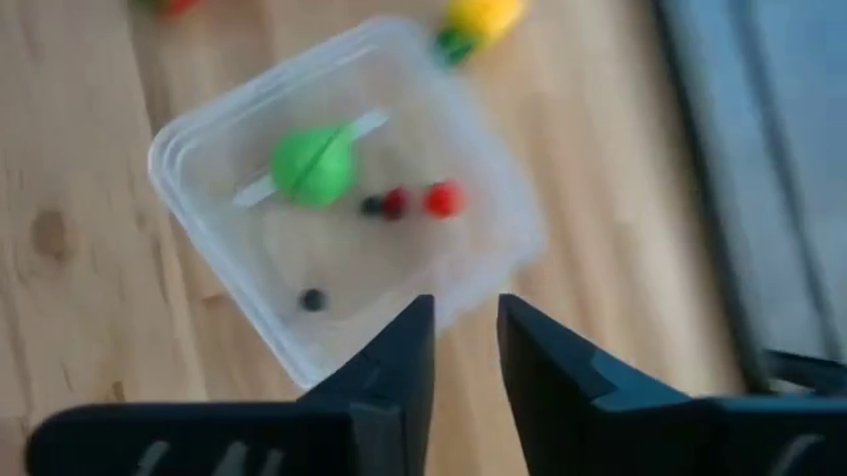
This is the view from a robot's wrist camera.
Must the jaws be moved left so they line up with the dark berry @ x=312, y=298? -> yes
Should the hand be moved left or right to match up with the green ball @ x=312, y=164? -> left
What forward advance puts the fingertips level with the green ball @ x=312, y=164? Use centimetres. No need to be exact. Don't use digits. -> seventeen centimetres
If the end effector travels 40 centimetres straight along where it's pointed, does it stop short of the dark berry @ x=312, y=298? -> no
